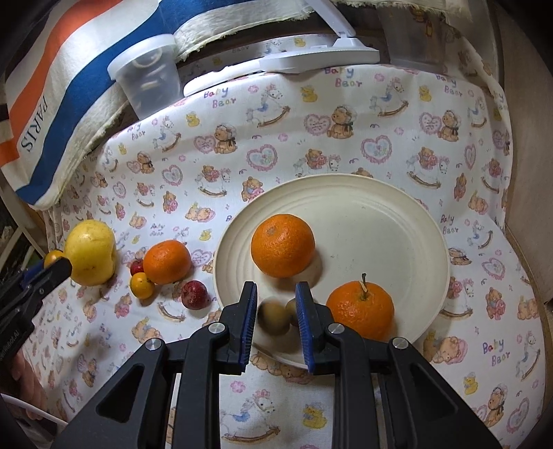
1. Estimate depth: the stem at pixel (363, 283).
11.7 cm
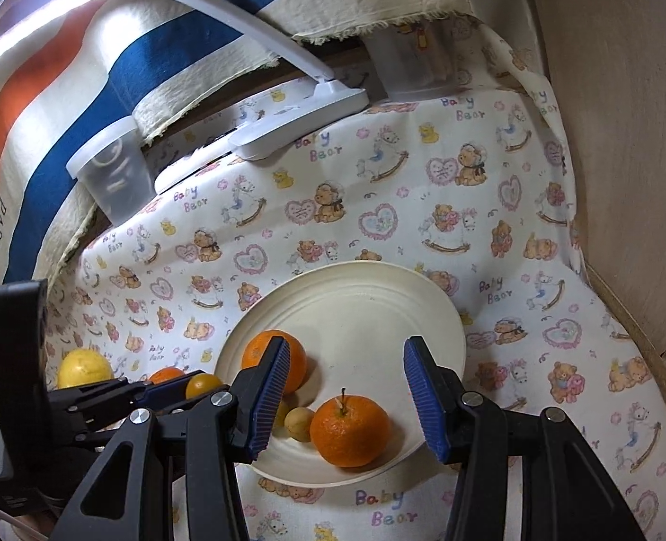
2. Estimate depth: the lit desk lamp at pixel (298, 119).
21.4 cm
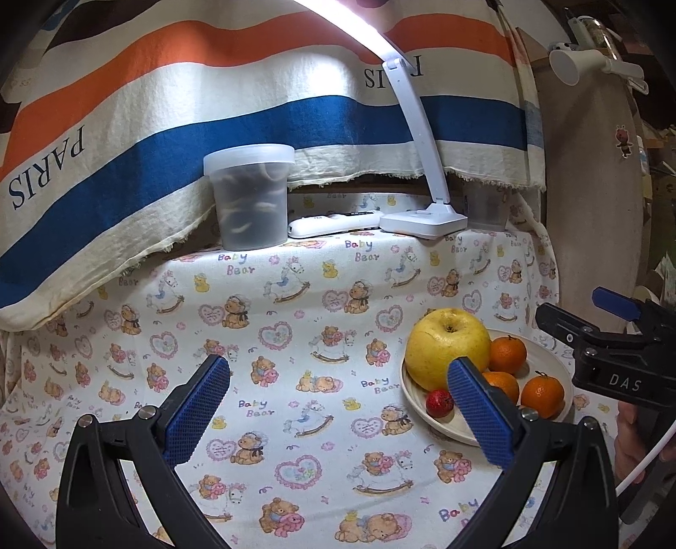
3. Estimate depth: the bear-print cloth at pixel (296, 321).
27.2 cm
